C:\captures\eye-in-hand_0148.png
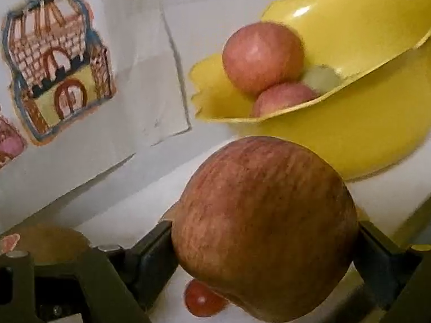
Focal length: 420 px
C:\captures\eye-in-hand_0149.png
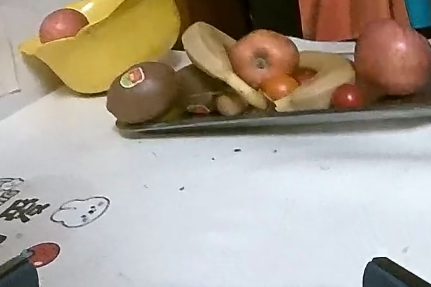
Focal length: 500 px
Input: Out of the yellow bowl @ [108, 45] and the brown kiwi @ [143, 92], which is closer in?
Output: The brown kiwi, by the look of it.
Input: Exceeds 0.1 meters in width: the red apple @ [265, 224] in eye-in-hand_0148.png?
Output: no
